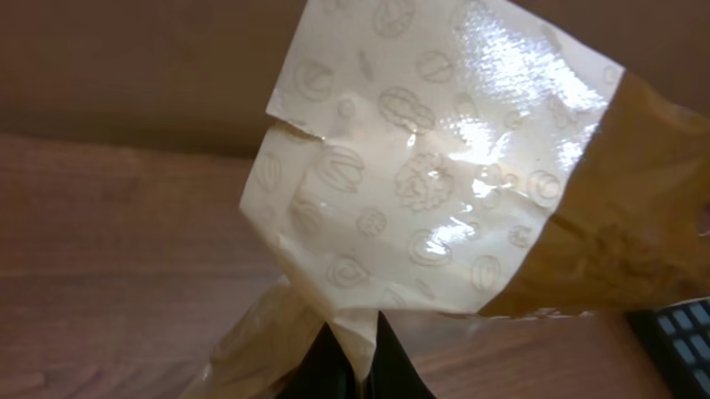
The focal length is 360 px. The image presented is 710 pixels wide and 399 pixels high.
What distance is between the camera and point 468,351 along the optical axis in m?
0.427

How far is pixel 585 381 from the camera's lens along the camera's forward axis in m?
0.453

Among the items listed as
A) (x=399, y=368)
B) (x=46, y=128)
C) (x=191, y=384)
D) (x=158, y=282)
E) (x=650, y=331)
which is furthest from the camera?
(x=650, y=331)

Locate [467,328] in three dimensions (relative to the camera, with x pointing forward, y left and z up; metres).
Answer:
(0.444, -0.138, -0.159)

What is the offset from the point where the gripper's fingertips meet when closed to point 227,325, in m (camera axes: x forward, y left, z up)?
(0.267, 0.128, -0.092)

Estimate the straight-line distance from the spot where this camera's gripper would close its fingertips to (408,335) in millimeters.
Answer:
347

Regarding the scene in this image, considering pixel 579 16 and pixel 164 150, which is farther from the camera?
pixel 164 150

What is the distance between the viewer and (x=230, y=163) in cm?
47.8

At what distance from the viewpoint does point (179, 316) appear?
1.158 ft

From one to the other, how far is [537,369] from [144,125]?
57.5cm

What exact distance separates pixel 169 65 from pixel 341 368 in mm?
411

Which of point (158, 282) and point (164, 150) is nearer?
point (158, 282)

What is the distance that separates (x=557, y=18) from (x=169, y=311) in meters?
0.496

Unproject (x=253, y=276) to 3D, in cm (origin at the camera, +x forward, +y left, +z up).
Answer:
(39.9, 11.4, -8.5)

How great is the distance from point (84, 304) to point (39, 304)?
35 millimetres

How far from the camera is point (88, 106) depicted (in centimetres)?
41.8

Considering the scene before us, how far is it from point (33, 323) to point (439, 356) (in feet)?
1.309

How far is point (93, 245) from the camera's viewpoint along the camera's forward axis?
36.6 centimetres

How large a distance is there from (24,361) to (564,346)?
58.2 cm

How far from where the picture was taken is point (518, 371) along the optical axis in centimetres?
43.2

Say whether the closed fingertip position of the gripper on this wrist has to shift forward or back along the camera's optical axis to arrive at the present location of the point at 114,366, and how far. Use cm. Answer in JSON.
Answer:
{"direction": "forward", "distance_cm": 21.8}

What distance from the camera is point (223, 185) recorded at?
0.455 m

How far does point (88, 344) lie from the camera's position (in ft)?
1.039

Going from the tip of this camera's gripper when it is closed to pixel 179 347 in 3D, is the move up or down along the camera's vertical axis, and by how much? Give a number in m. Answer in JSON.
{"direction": "down", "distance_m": 0.105}

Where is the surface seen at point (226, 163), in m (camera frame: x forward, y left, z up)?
(0.476, 0.171, 0.049)

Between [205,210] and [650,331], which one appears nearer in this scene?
[205,210]

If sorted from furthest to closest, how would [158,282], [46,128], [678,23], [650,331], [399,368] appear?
[650,331]
[46,128]
[678,23]
[158,282]
[399,368]
